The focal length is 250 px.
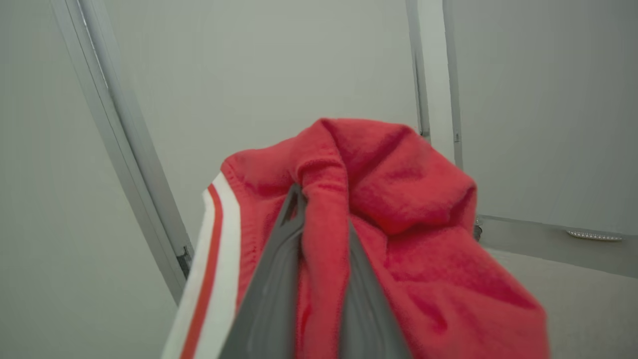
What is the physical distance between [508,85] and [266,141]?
2.456 feet

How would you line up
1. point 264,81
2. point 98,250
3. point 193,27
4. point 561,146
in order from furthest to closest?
point 561,146, point 264,81, point 193,27, point 98,250

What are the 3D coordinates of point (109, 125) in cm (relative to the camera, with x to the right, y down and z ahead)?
(-32.8, -7.4, 36.9)

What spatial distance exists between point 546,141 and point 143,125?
1027 mm

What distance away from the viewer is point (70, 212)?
342 millimetres

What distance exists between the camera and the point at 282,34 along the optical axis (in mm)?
566

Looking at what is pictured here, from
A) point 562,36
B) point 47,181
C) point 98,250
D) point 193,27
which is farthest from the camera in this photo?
point 562,36

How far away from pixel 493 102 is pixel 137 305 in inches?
41.33

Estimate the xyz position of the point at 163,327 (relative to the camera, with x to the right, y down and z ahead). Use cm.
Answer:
(-28.8, 28.6, 43.8)

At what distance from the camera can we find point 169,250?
1.443ft

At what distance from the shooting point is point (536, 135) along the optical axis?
2.377ft

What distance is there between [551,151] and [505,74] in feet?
0.896

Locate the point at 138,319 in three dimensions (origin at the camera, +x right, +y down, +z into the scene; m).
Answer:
(-0.314, 0.254, 0.409)

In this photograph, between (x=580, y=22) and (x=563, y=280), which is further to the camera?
(x=580, y=22)

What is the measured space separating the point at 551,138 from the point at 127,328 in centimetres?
112.4

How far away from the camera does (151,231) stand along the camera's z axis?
418 mm

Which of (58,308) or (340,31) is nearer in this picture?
(58,308)

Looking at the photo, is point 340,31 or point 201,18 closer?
point 201,18

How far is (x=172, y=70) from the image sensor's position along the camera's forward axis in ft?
1.388

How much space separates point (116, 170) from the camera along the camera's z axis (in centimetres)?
37.8

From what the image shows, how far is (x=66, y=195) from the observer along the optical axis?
338 millimetres

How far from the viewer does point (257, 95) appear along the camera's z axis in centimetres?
53.5

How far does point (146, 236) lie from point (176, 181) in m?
0.105
